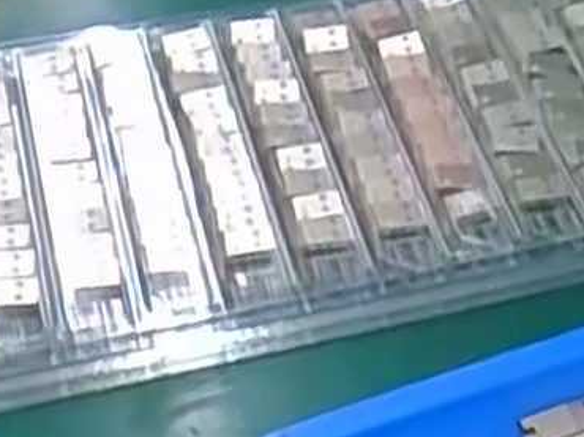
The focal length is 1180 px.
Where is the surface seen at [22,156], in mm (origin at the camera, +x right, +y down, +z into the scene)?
(-101, -23, 454)

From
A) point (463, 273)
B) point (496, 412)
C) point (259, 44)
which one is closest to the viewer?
point (496, 412)

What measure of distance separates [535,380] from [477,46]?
0.541 ft

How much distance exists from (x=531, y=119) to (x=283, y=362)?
0.14 meters

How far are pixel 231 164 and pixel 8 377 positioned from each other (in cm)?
11.6

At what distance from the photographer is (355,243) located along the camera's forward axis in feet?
1.41

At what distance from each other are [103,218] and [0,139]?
0.06 meters

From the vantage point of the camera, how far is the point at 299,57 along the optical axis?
490mm

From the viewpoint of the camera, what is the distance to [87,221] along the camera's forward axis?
0.43 meters

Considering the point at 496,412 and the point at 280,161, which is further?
the point at 280,161

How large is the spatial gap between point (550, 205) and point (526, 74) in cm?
6.6

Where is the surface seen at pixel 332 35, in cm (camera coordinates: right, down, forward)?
(1.7, -7.6, 49.7)

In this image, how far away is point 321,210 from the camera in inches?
17.29

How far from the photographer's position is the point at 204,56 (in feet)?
1.61

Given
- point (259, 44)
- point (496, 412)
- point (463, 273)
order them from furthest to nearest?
point (259, 44), point (463, 273), point (496, 412)

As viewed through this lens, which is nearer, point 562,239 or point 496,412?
point 496,412

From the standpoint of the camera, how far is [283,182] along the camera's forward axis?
1.464 ft

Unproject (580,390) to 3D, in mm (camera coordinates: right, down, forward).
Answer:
(98, 58, 392)

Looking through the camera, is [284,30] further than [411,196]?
Yes

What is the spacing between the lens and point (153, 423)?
39.8cm

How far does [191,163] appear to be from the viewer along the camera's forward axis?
457 mm

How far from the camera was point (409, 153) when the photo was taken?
17.90 inches
